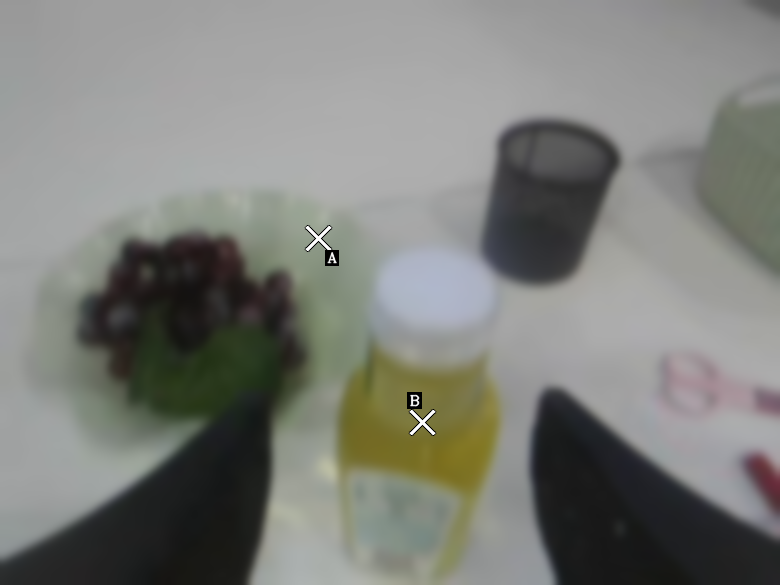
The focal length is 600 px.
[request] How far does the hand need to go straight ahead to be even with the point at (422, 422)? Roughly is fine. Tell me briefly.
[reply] About 0.07 metres along the axis.
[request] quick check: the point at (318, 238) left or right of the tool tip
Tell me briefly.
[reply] The answer is left.
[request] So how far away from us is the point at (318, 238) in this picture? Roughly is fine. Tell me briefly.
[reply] Around 0.43 metres.
